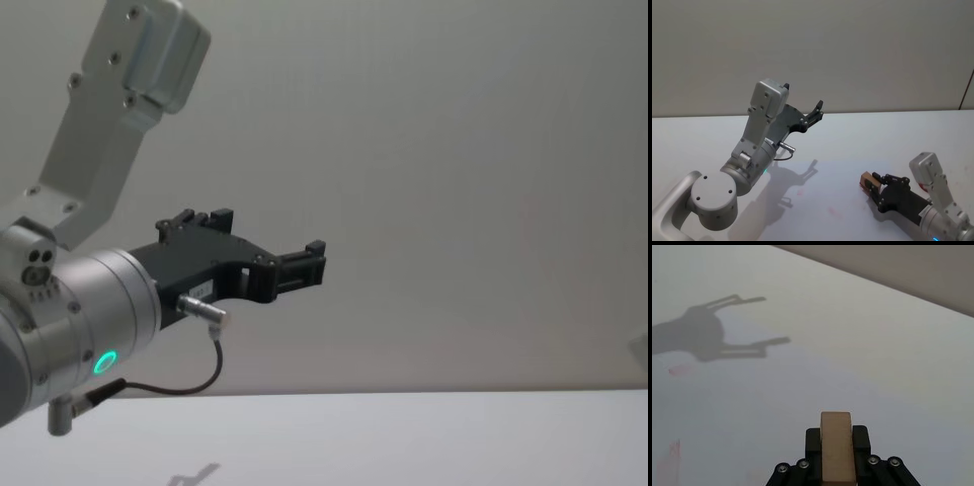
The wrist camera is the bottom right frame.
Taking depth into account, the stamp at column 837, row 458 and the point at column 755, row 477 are 81 mm apart.
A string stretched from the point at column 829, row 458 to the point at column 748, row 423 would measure 102 mm.
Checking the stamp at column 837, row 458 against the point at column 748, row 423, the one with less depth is the stamp at column 837, row 458.
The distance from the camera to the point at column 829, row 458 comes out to 154 mm.
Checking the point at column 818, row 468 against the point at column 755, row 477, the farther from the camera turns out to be the point at column 755, row 477.
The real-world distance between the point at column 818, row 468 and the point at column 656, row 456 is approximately 132 mm.
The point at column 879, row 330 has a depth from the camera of 320 mm.
